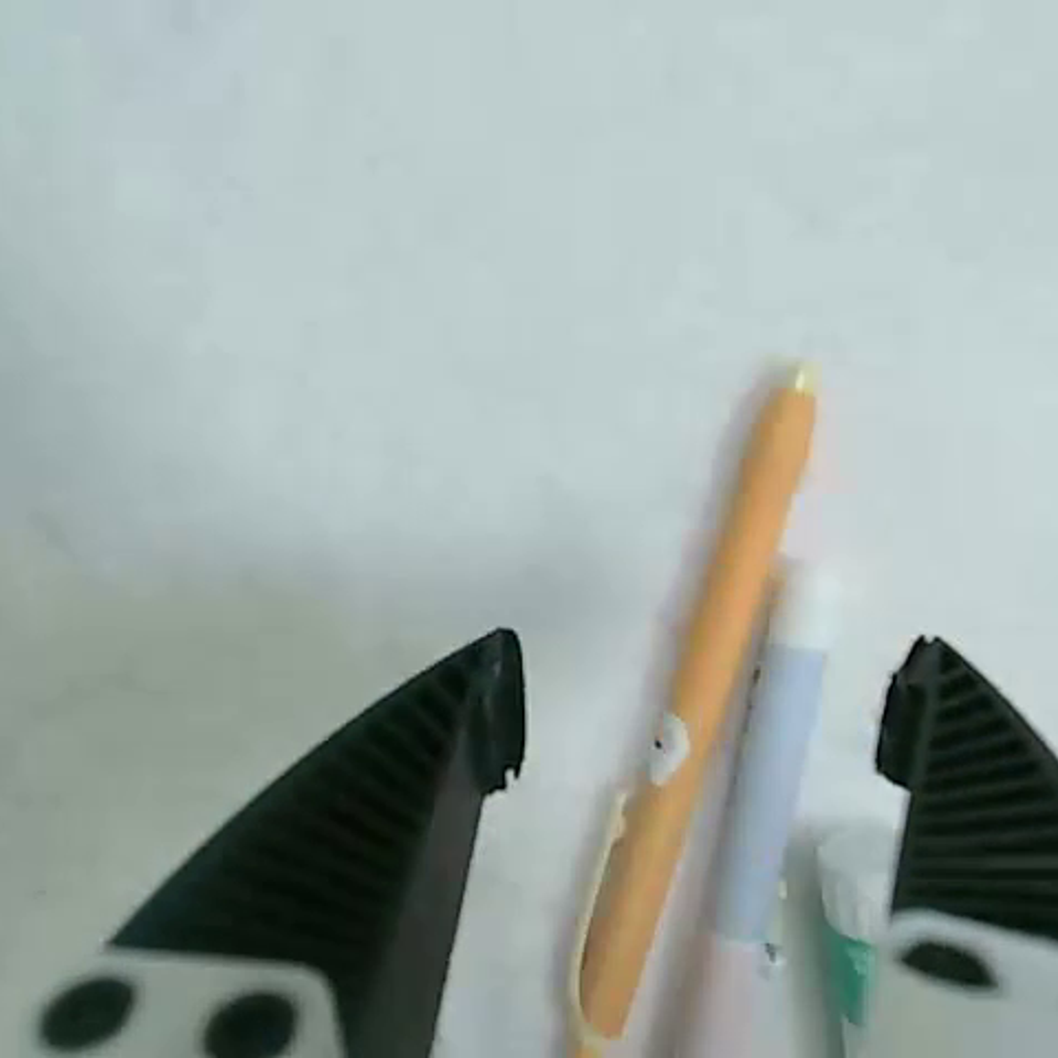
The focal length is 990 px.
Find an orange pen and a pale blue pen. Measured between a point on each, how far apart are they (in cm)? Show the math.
Orange pen: pixel (651, 827), depth ≈ 18.8 cm
Pale blue pen: pixel (730, 968), depth ≈ 19.3 cm
Offset in the image plane ≈ 3.3 cm
Depth offset = 19.3 - 18.8 = 0.5 cm
Distance = √(offset in the image plane² + depth offset²) = √(3.3² + 0.5²) = 3.3 cm
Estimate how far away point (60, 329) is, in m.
0.192
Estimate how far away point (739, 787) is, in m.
0.190
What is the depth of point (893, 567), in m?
0.186
